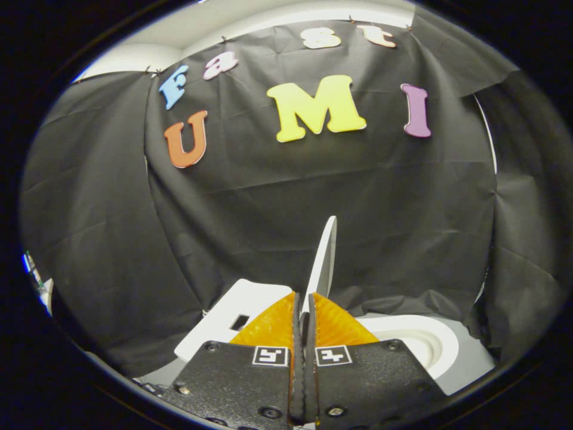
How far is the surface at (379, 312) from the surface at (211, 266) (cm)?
Approx. 116.7 centimeters
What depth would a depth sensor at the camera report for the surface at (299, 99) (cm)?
Approx. 70.2 centimeters
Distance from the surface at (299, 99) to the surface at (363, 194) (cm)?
Approx. 57.4 centimeters
